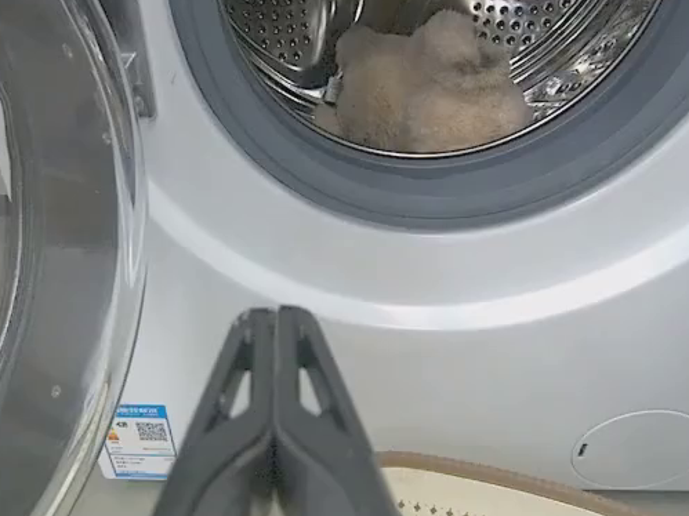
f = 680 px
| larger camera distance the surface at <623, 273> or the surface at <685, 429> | surface at <685, 429> |
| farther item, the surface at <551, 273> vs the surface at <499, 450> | surface at <499, 450> |
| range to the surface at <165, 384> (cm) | 56.2 |
